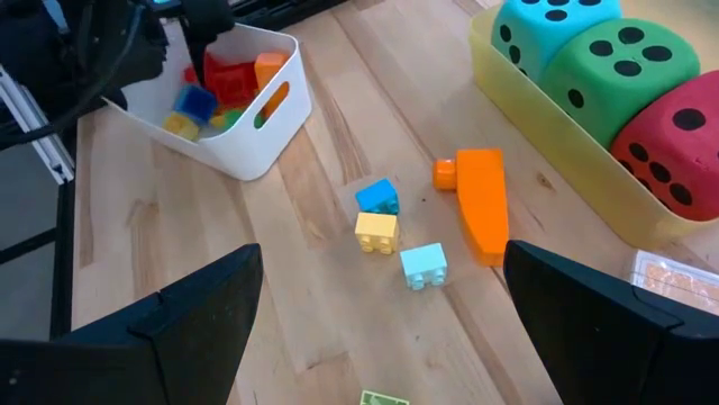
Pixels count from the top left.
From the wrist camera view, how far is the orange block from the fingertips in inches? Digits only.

7.9

